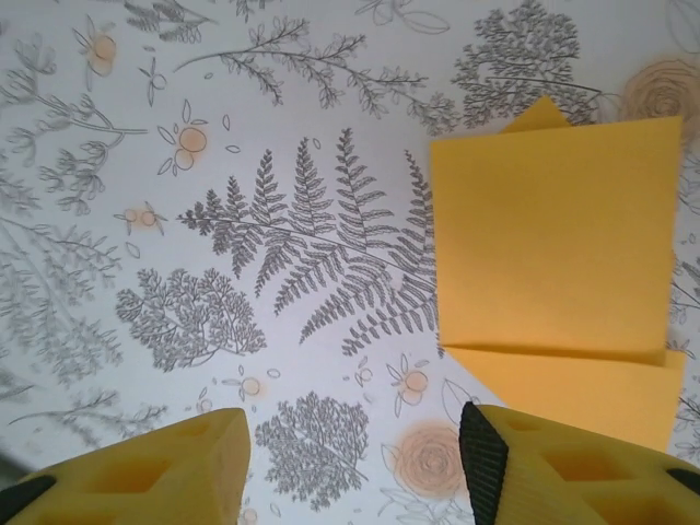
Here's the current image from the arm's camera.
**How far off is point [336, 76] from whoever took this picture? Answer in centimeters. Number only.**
19.1

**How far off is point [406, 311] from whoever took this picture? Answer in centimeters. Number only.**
20.3

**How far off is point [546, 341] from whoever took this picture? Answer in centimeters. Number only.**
19.5

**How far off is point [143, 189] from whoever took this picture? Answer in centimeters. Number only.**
20.3

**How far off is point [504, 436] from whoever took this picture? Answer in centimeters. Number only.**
7.6

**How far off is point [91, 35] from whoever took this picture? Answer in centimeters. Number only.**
19.5

